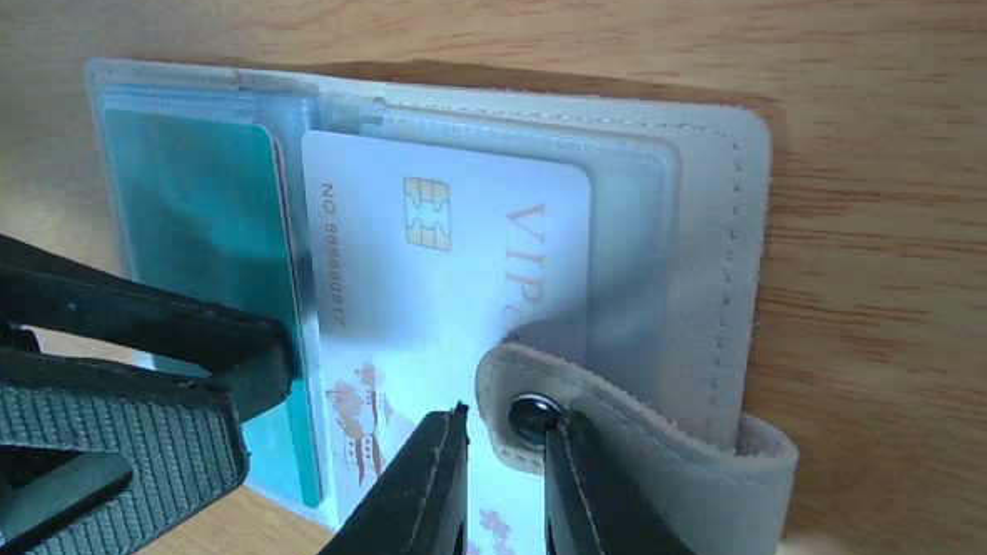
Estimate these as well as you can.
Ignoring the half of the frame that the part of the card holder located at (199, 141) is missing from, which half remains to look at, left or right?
left
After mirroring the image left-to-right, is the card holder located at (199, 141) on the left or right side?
right
